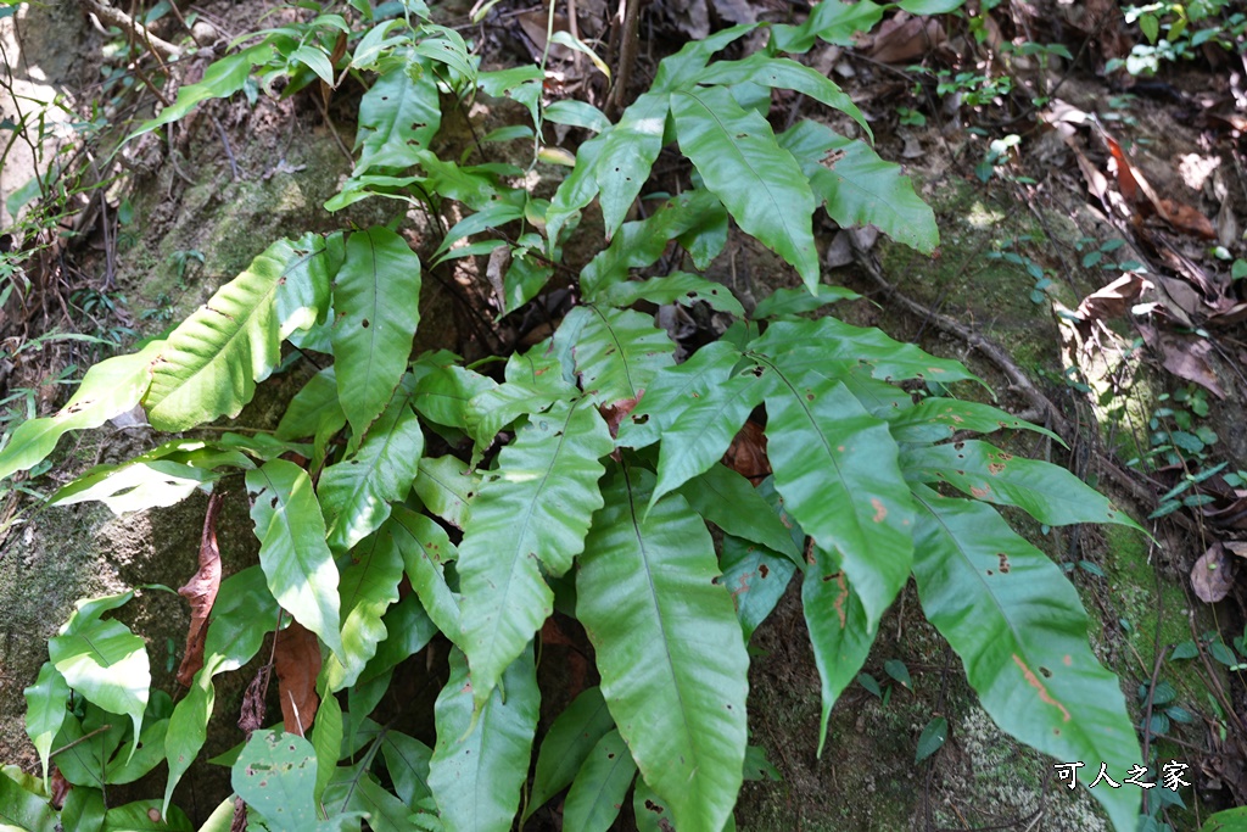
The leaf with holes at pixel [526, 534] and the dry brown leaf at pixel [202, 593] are 300 millimetres apart.
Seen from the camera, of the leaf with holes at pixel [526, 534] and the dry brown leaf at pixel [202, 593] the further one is the dry brown leaf.
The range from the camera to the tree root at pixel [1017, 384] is 1013 millimetres.
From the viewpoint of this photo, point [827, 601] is 653 millimetres away.
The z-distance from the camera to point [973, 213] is 1143 millimetres.
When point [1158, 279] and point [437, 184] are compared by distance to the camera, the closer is point [437, 184].
